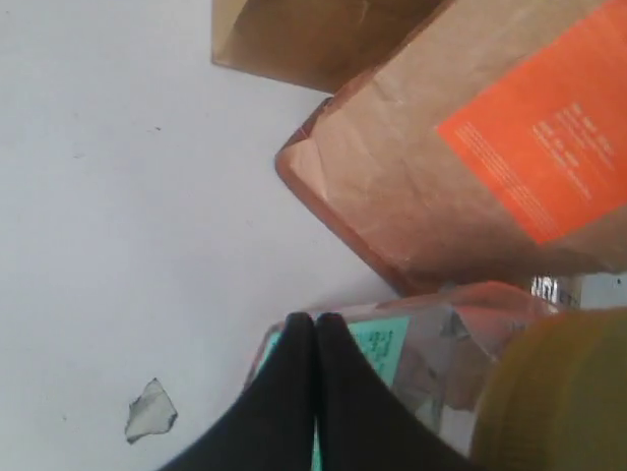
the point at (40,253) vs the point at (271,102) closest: The point at (40,253).
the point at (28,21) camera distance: 0.22 m.
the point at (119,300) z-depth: 0.21 m.
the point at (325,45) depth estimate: 0.25 m.
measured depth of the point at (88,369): 0.20 m.
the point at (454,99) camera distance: 0.18 m.
